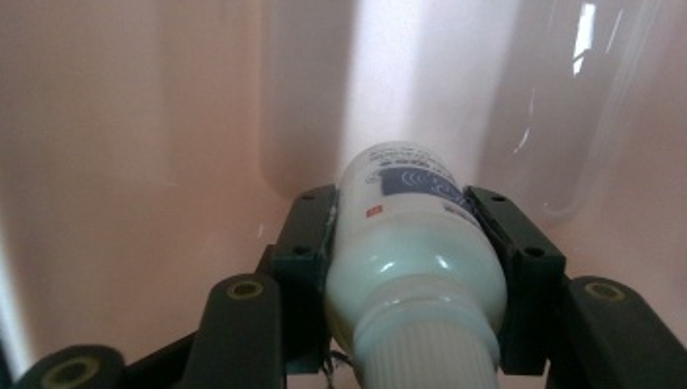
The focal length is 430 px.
The camera sees the spot at x=410, y=90 at a depth of 16.7cm.
The spot at x=559, y=12 is more remote from the camera than the spot at x=518, y=241 by 7.3cm.
The offset in depth of the spot at x=475, y=55 relative to the spot at x=582, y=315 is 9.6cm.
Between the spot at x=367, y=24 and the spot at x=559, y=284, the lens is nearest to the spot at x=559, y=284.
Measured point to point, the spot at x=367, y=24 and the spot at x=475, y=55 are 4.2cm apart.
